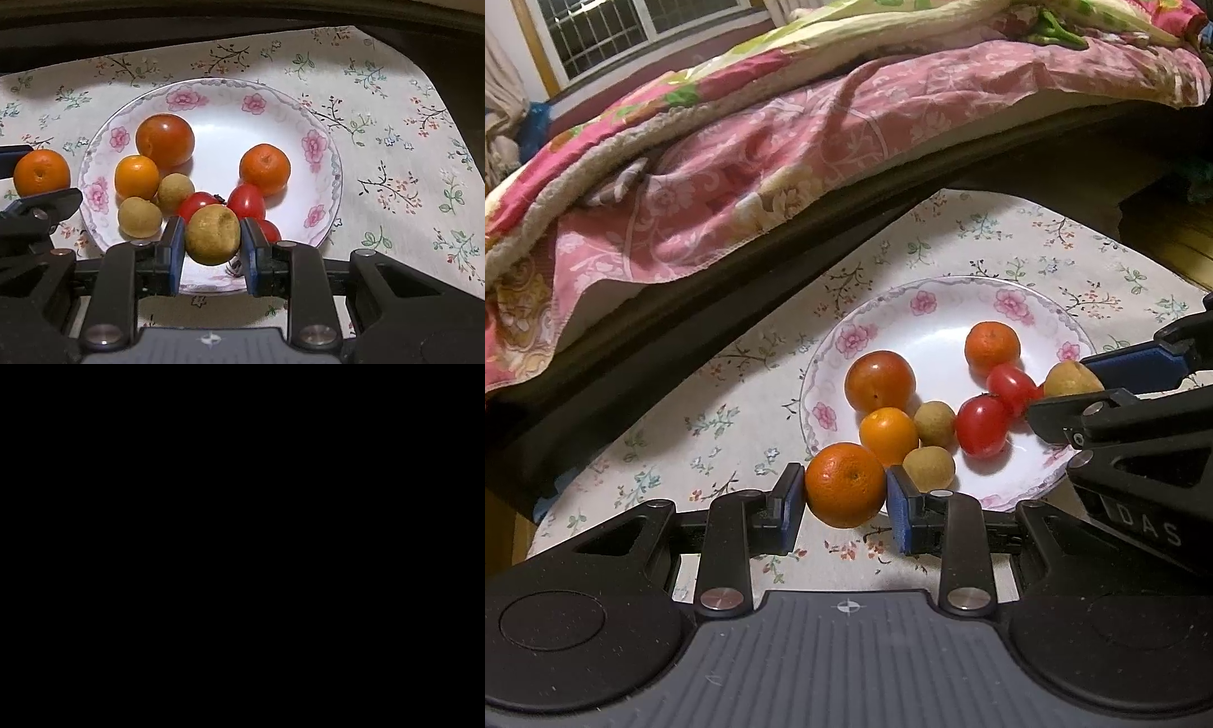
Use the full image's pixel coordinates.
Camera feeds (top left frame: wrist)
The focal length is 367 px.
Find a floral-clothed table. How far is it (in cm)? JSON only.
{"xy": [392, 115], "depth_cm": 30.8}
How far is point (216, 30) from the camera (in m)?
0.356
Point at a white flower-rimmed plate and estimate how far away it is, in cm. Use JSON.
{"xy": [314, 145], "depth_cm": 26.0}
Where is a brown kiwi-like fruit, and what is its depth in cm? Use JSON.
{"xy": [213, 235], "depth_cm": 13.3}
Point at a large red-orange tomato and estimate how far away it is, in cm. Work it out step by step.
Pixel: (165, 140)
Edge pixels: (144, 120), (188, 160)
Span in pixels = √((188 - 144)² + (160 - 120)²) = 59 px
Physical span ≈ 4.2 cm
Depth = focal length · physical span / span in pixels = 367 · 4.2 / 59 = 26.1 cm
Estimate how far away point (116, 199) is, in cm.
25.3
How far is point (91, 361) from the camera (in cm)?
4.9
